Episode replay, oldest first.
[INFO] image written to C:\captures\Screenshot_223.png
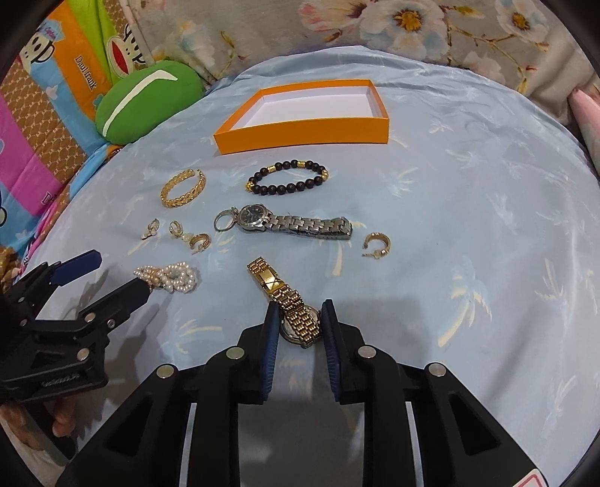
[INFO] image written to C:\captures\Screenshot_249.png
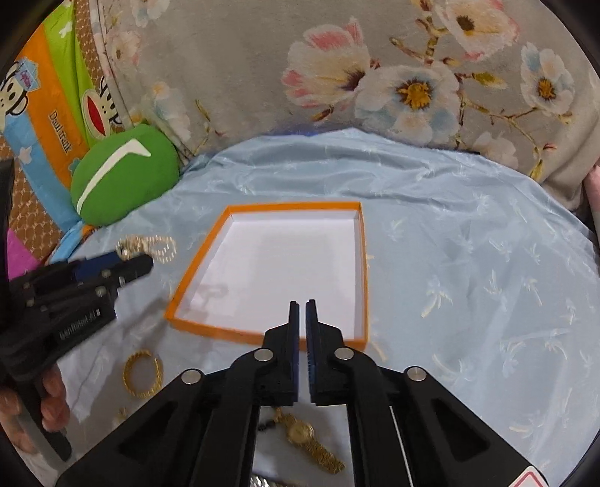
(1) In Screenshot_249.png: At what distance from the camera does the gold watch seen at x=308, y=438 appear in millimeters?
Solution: 138 millimeters
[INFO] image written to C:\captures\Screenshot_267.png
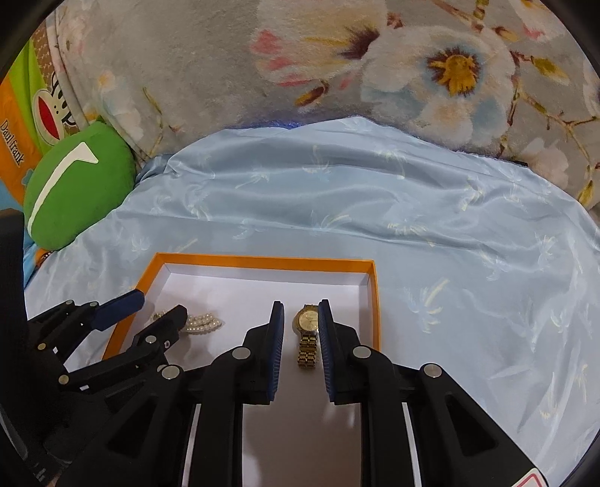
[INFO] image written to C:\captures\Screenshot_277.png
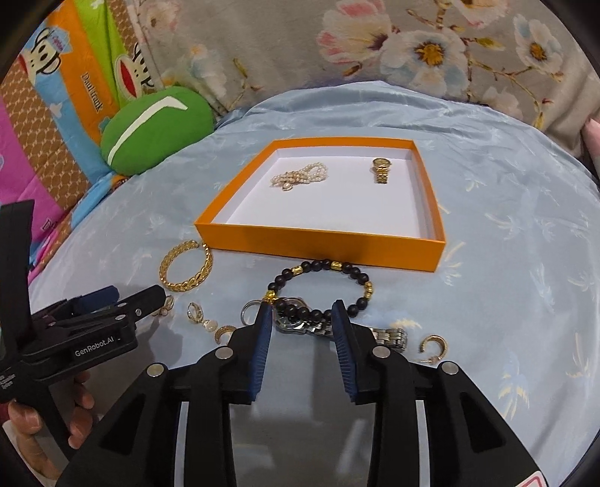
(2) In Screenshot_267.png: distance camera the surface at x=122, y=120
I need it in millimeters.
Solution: 321 millimeters
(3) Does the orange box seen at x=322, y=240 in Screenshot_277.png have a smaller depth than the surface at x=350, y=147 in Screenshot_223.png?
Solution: Yes
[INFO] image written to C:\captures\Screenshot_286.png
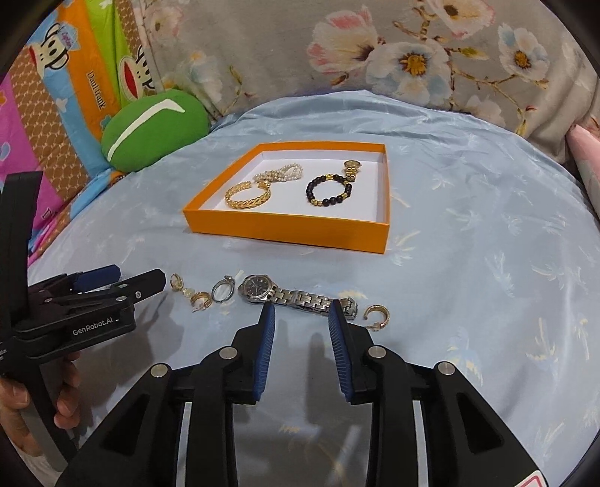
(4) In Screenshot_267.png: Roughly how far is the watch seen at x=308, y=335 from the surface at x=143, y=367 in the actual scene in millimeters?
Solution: 111 millimeters
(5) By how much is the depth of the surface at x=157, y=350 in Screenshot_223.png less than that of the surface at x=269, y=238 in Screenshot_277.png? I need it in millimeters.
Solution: 56 millimeters
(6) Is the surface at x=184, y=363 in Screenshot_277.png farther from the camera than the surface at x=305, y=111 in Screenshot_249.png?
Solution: No
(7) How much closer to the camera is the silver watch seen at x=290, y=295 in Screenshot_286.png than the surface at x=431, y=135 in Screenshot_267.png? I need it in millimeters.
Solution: 89 millimeters
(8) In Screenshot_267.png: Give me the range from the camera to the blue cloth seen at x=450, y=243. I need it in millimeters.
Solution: 194 millimeters
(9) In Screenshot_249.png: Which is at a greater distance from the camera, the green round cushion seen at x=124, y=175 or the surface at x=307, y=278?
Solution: The green round cushion seen at x=124, y=175
